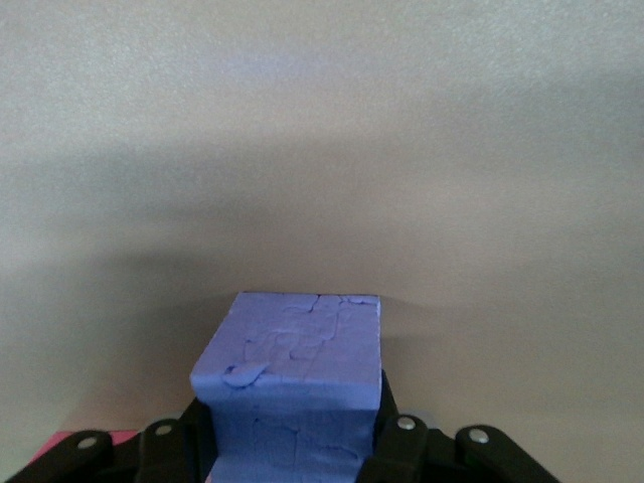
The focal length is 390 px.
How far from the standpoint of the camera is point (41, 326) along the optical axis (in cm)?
19.4

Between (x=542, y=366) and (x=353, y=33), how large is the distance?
158 millimetres

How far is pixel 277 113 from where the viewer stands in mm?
145

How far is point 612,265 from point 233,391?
0.488 feet

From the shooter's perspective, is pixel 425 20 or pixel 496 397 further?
pixel 496 397

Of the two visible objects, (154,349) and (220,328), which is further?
(154,349)

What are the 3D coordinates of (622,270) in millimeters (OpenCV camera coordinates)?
(117, 11, 151)

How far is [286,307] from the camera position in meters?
0.160

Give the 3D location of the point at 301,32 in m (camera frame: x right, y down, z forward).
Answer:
(-0.008, -0.073, 0.134)

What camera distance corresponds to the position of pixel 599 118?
0.133m

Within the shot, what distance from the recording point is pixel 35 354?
20.1 cm

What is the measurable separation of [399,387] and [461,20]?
0.501ft

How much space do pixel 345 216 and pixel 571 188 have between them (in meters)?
0.084

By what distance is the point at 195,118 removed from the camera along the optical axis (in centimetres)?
14.9

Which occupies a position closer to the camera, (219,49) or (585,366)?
(219,49)

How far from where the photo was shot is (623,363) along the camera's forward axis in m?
0.166

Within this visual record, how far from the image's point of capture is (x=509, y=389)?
177mm

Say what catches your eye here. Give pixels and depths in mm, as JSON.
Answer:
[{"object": "purple cube", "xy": [292, 382], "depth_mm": 118}]
